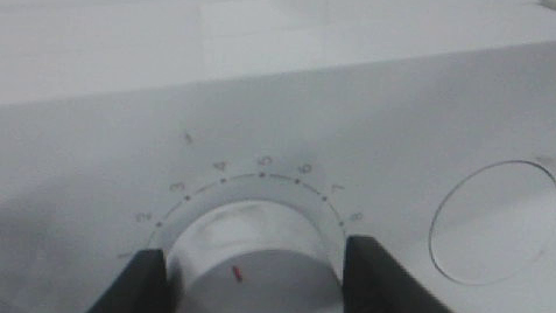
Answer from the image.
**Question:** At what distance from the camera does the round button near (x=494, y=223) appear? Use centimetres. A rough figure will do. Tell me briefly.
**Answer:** About 14 cm from the camera.

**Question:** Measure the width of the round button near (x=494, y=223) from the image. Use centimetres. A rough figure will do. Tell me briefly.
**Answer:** Around 4 cm, I'd say.

